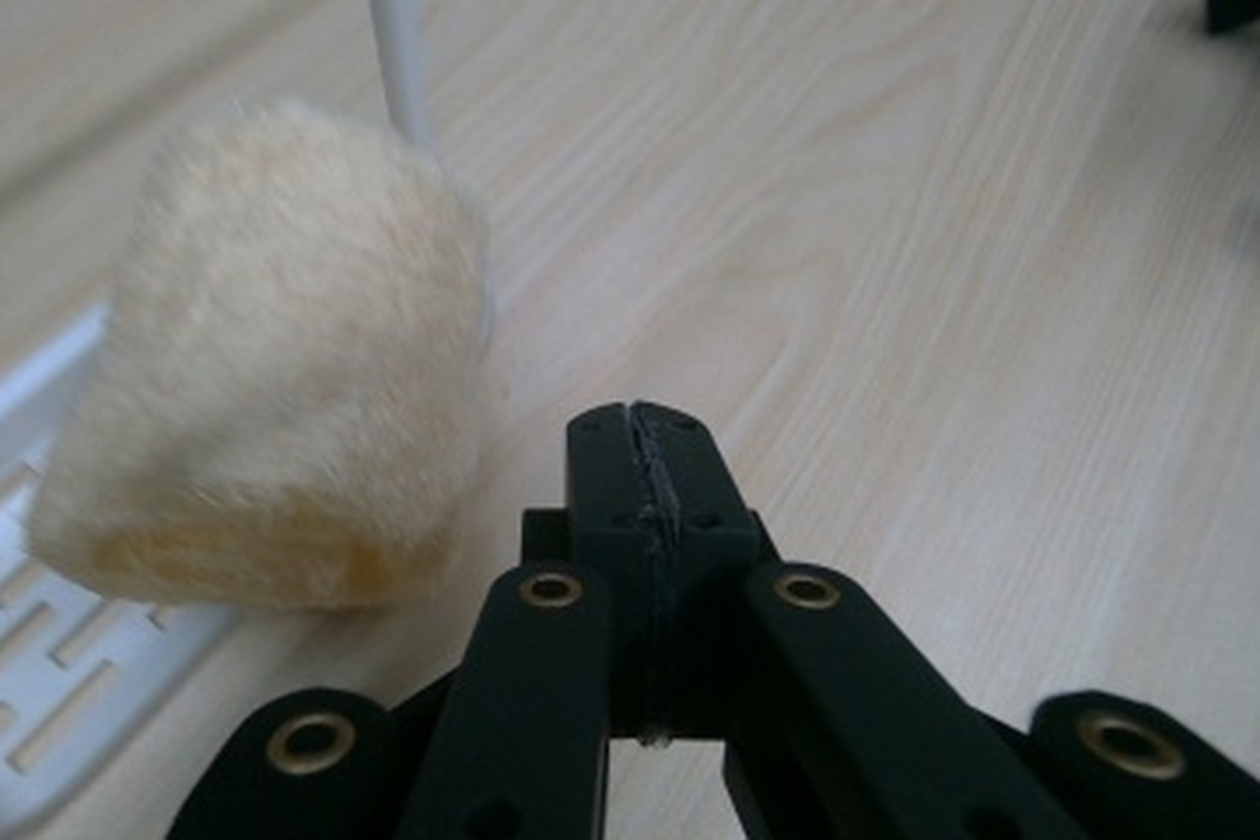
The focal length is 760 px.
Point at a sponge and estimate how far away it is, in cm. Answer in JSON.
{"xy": [260, 463], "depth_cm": 11.2}
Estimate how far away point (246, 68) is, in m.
0.215
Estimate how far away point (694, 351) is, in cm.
18.6
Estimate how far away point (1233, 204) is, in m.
0.223
